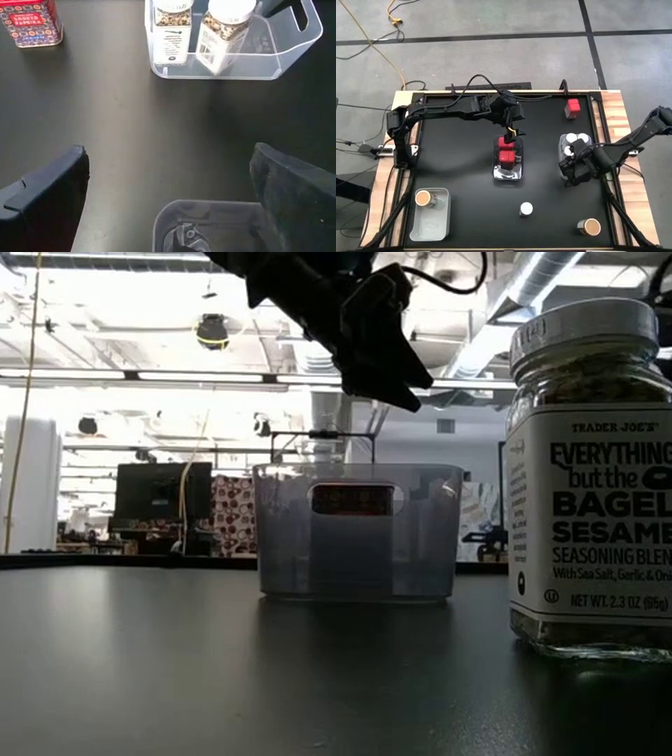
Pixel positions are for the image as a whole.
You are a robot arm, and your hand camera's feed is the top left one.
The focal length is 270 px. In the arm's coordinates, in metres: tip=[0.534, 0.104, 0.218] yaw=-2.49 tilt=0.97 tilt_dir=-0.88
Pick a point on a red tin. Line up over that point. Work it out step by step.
Red tin: at (26, 9)
Spot straight below the gripper: (166, 224)
Offset right in the picture ≈ -0.162 m
Offset up in the picture ≈ 0.247 m
Picture right, in the arm's axes = (cos(yaw), sin(yaw)) = (cos(-2.49), sin(-2.49)) = (-0.795, -0.606)
Picture up, in the arm's axes = (-sin(yaw), cos(yaw)) = (0.606, -0.795)
Move = offset right × picture right + offset up × picture up = -0.162 × (-0.795, -0.606) + 0.247 × (0.606, -0.795) = (0.278, -0.098) m
New position = tip + move = (0.534, 0.104) + (0.278, -0.098) = (0.812, 0.006) m
Distance to move = √(0.278² + (-0.098)²) = 0.295 m
Lined up before moving (within 0.02 m)? 0.295 ≥ 0.02, so no
